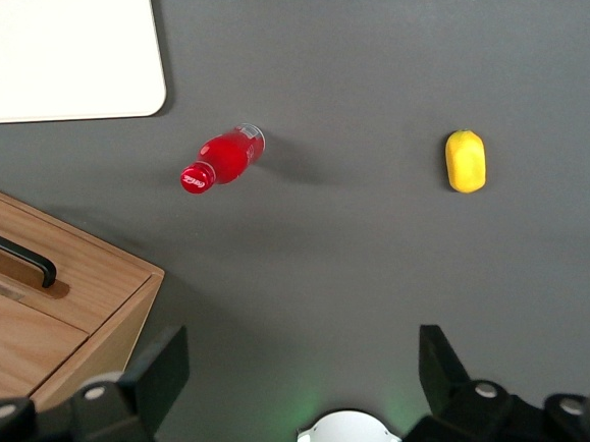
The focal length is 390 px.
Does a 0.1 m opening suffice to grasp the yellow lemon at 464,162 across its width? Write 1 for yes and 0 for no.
1
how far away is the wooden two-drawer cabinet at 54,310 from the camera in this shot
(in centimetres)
45.6 cm
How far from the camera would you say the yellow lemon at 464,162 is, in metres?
0.480 m
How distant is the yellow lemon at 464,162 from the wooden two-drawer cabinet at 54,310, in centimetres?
51.9 cm
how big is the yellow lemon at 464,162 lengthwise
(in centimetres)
7.8 cm
